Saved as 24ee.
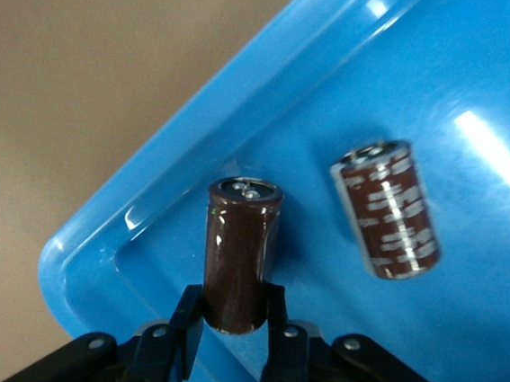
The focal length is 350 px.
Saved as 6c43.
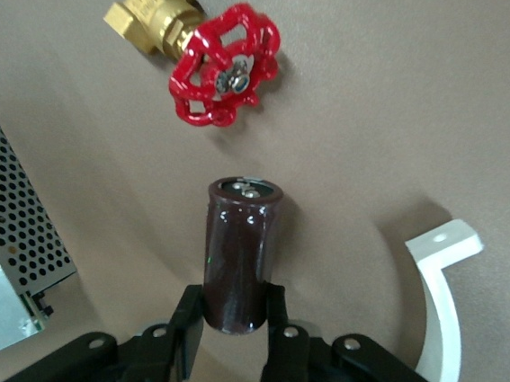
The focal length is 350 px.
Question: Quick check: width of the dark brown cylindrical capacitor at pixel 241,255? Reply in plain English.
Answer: About 3 cm, judging by the image.

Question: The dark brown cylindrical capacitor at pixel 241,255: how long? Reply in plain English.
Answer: 7 cm end to end.

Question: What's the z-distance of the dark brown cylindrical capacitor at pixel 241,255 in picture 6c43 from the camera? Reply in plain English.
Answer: Around 14 cm.

